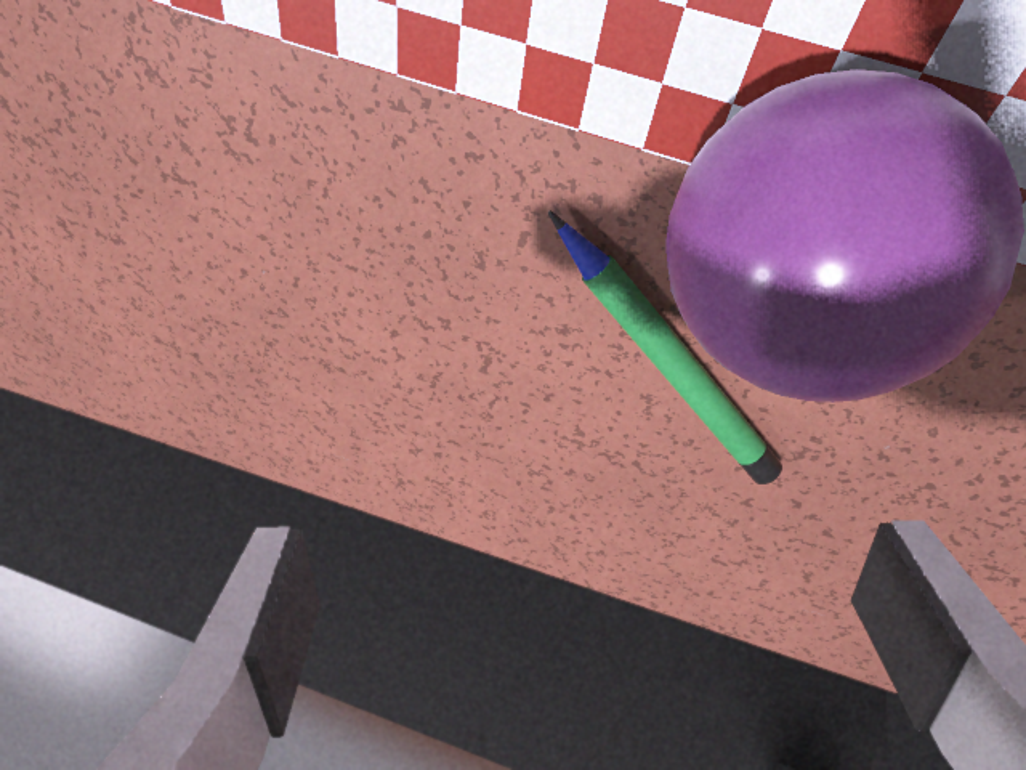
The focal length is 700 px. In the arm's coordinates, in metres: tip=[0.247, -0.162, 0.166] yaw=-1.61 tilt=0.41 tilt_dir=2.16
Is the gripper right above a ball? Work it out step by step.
Ball: pixel (844, 236)
Spot straight below the gripper: (675, 271)
Offset right in the picture ≈ 0.026 m
Offset up in the picture ≈ 0.022 m
Picture right, in the arm's axes = (cos(yaw), sin(yaw)) = (cos(-1.61), sin(-1.61)) = (-0.039, -0.999)
Picture up, in the arm's axes = (-sin(yaw), cos(yaw)) = (0.999, -0.039)
Move = offset right × picture right + offset up × picture up = 0.026 × (-0.039, -0.999) + 0.022 × (0.999, -0.039) = (0.021, -0.027) m
New position = tip + move = (0.247, -0.162) + (0.021, -0.027) = (0.268, -0.189) m
Distance to move = √(0.021² + (-0.027)²) = 0.034 m
Lined up (within 0.02 m)? 0.034 ≥ 0.02, so no
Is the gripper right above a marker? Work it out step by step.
Marker: pixel (669, 355)
Spot straight below the gripper: (675, 271)
Offset right in the picture ≈ 0.000 m
Offset up in the picture ≈ -0.061 m
Picture right, in the arm's axes = (cos(yaw), sin(yaw)) = (cos(-1.61), sin(-1.61)) = (-0.039, -0.999)
Picture up, in the arm's axes = (-sin(yaw), cos(yaw)) = (0.999, -0.039)
Move = offset right × picture right + offset up × picture up = 0.000 × (-0.039, -0.999) + (-0.061) × (0.999, -0.039) = (-0.061, 0.002) m
New position = tip + move = (0.247, -0.162) + (-0.061, 0.002) = (0.186, -0.160) m
Distance to move = √((-0.061)² + 0.002²) = 0.061 m
Lined up (within 0.02 m)? 0.061 ≥ 0.02, so no
